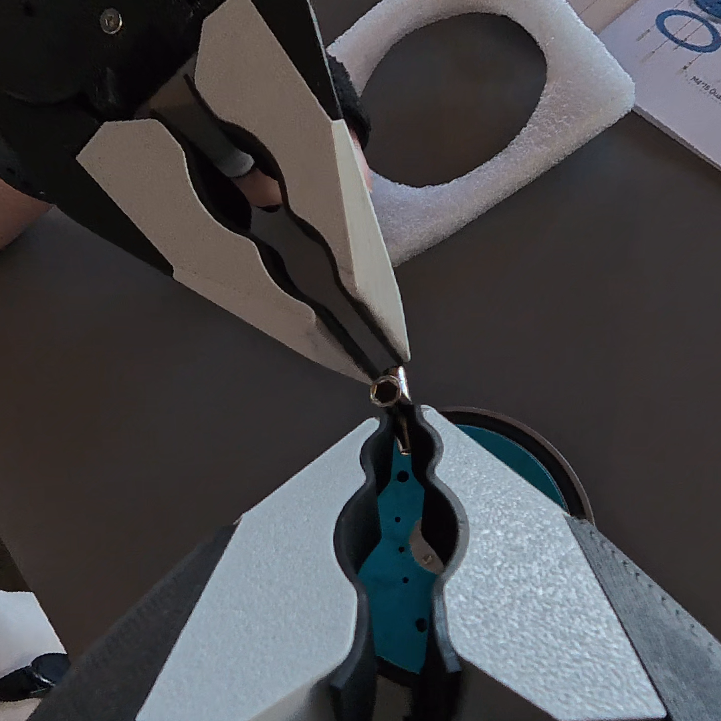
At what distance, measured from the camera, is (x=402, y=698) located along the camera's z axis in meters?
0.17

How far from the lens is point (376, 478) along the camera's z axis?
0.12 meters

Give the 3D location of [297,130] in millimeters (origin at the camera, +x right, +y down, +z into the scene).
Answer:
(-15, -57, 160)

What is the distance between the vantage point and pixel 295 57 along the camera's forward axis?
16.1 cm

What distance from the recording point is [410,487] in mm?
175

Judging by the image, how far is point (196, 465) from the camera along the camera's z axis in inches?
9.41

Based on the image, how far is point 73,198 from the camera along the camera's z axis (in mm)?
172

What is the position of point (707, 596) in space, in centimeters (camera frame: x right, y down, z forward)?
(11.2, 7.6, 15.2)

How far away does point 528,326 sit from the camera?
0.708 ft

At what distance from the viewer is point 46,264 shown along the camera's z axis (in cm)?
32.7

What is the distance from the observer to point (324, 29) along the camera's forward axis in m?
0.33

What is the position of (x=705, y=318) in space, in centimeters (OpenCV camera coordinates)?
(12.7, -1.3, 19.3)
